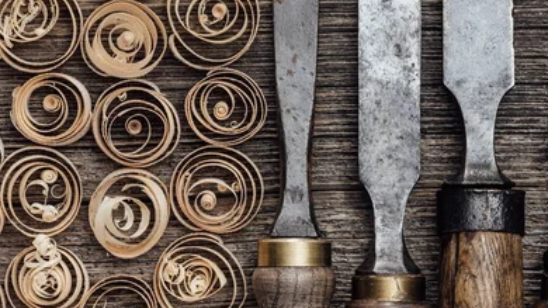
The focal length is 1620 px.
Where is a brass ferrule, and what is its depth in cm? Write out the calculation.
Pixel: (294, 252)
Edge pixels: (259, 252), (330, 252)
Apparent size = 330 - 259 = 71 px
Physical size ≈ 2.3 cm
Depth = focal length · physical size / apparent size = 1620 · 2.3 / 71 = 52.5 cm
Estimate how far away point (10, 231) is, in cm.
54.7
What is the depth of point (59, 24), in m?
0.549
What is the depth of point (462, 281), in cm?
51.9
